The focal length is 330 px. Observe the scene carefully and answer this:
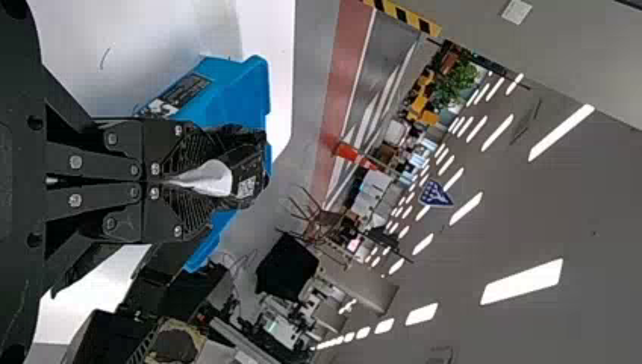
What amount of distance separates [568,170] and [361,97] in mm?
2746

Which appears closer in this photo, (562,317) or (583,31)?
(583,31)

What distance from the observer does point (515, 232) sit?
394.1 centimetres

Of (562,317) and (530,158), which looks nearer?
(562,317)

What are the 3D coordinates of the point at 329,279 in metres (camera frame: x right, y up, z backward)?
(0.179, -2.261, -7.475)

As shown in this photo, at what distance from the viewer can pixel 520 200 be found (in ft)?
13.969

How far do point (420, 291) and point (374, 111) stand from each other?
345.8cm

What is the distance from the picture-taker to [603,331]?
222.0cm

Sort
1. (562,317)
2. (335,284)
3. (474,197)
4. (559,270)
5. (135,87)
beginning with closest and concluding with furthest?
1. (135,87)
2. (562,317)
3. (559,270)
4. (474,197)
5. (335,284)

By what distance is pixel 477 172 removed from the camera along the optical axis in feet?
21.045

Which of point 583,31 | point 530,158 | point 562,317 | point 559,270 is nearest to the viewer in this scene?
point 583,31

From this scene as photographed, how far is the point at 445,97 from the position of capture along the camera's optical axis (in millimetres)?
10264

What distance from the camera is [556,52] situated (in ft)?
6.549

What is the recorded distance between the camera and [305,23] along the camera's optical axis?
2.288 meters

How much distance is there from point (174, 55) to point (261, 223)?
3564 millimetres

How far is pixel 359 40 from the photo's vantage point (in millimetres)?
3470

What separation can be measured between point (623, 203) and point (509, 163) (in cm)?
271.9

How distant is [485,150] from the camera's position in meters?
6.652

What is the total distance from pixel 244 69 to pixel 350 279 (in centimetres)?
756.1

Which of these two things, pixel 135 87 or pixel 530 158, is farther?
pixel 530 158

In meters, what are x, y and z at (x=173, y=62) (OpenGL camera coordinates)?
(-0.172, 0.137, -0.379)

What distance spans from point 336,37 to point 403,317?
4.893 metres

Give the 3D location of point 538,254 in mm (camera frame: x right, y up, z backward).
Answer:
(2212, -748, -3314)
